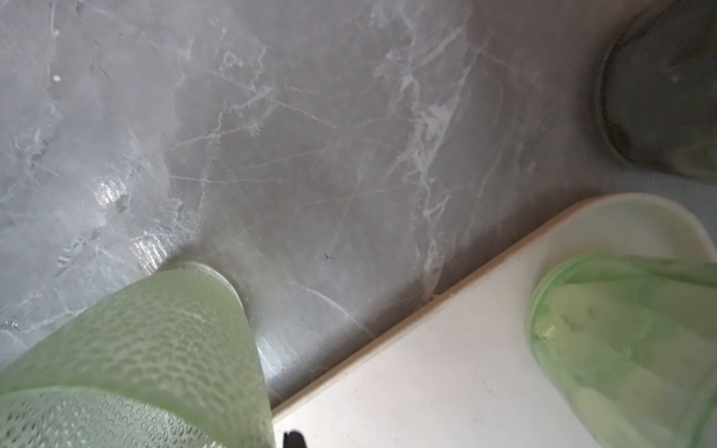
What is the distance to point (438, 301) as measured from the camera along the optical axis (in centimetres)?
16.5

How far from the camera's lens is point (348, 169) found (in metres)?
0.161

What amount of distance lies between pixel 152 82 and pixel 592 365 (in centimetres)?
17.8

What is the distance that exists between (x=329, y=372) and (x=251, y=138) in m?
0.099

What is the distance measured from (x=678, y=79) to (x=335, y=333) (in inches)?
5.33

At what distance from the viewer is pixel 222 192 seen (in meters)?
0.154

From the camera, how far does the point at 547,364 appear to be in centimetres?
16.3

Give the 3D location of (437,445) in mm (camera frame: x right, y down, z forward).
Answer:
(33, 94, 183)

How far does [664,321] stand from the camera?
0.118m

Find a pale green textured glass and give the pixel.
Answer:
(113, 435)

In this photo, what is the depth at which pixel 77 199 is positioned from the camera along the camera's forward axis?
144 mm

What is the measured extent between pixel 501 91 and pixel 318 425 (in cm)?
15.2

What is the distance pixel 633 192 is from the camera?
18.2 centimetres

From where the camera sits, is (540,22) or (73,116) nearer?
(73,116)

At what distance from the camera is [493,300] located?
0.176 meters

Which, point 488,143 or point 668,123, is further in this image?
point 488,143

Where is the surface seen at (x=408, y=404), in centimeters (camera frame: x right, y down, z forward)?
(2.0, 7.5, 17.8)

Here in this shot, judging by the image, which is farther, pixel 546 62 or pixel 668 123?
pixel 546 62
